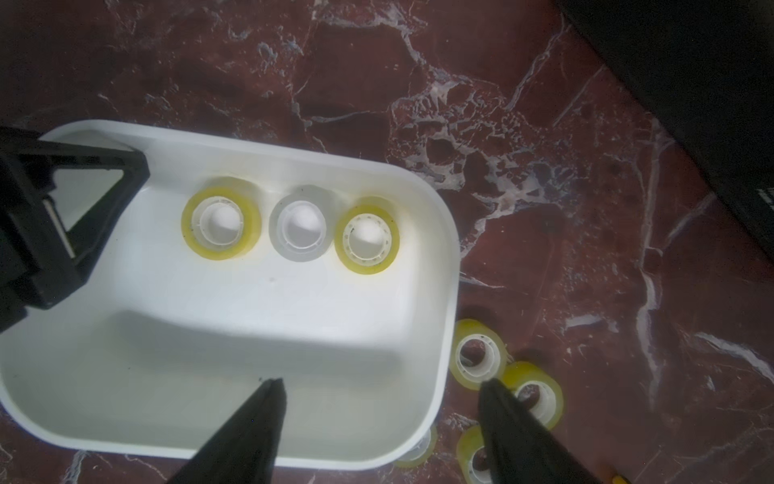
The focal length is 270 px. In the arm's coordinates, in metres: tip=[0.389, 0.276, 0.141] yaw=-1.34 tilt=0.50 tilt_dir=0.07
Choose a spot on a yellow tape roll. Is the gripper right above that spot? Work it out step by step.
Yellow tape roll: pixel (469, 331)
Going straight down, the gripper lands at: (368, 312)
Error right in the image: about 0.077 m
Error up in the image: about -0.012 m
Image right, in the arm's axes = (cos(yaw), sin(yaw)) = (cos(-1.34), sin(-1.34)) = (0.229, -0.973)
Image up, in the arm's axes = (-sin(yaw), cos(yaw)) = (0.973, 0.229)
Move = error right * image right + error up * image up = 0.077 * (0.229, -0.973) + (-0.012) * (0.973, 0.229) = (0.006, -0.078) m
Target = tip + move = (0.389, 0.276) + (0.006, -0.078) = (0.395, 0.198) m
Length of the move = sqrt(0.006^2 + (-0.078)^2) = 0.078 m
Lined up (within 0.02 m)? 0.078 >= 0.02, so no
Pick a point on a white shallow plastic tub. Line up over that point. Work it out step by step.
White shallow plastic tub: pixel (130, 370)
Going straight down, the gripper lands at: (368, 312)
Error right in the image: about -0.162 m
Error up in the image: about -0.032 m
Image right, in the arm's axes = (cos(yaw), sin(yaw)) = (cos(-1.34), sin(-1.34)) = (0.229, -0.973)
Image up, in the arm's axes = (-sin(yaw), cos(yaw)) = (0.973, 0.229)
Move = error right * image right + error up * image up = -0.162 * (0.229, -0.973) + (-0.032) * (0.973, 0.229) = (-0.068, 0.150) m
Target = tip + move = (0.389, 0.276) + (-0.068, 0.150) = (0.321, 0.426) m
Length of the move = sqrt((-0.068)^2 + 0.150^2) = 0.165 m
Lined up before moving (within 0.02 m)? 0.165 >= 0.02, so no
